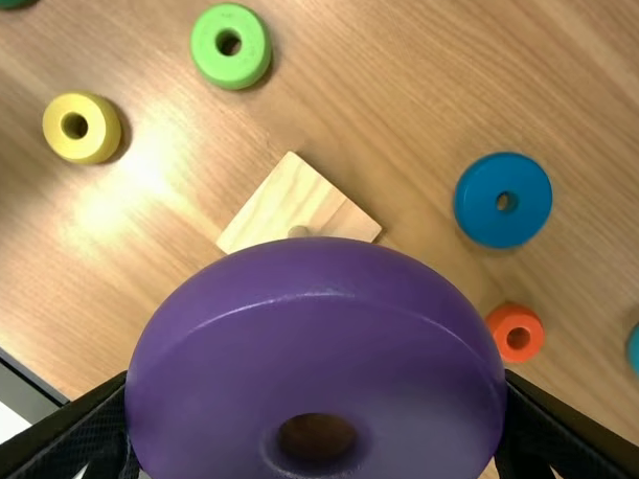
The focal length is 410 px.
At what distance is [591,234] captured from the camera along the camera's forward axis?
30.3 cm

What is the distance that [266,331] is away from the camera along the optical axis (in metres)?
0.069

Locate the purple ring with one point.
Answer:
(316, 360)

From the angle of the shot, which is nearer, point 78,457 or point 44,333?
point 78,457

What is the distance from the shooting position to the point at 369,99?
0.941ft

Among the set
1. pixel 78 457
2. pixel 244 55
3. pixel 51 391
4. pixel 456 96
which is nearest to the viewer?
pixel 78 457

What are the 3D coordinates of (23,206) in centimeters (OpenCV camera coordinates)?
(-21.9, -2.4, 29.4)

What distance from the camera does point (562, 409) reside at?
70mm

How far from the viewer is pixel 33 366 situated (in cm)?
31.2

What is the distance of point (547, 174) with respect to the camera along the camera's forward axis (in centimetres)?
29.6

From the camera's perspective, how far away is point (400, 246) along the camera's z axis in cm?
30.3

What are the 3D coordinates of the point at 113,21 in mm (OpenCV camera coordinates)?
(-142, -150, 277)

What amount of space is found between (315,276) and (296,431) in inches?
1.52

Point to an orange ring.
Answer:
(516, 345)

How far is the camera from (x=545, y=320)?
31.3cm

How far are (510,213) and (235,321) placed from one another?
0.260m

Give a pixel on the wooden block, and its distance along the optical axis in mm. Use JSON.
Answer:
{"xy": [298, 203], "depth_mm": 280}

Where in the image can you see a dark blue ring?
[484, 219]

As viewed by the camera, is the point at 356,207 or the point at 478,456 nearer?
the point at 478,456

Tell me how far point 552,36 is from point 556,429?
30.2 centimetres
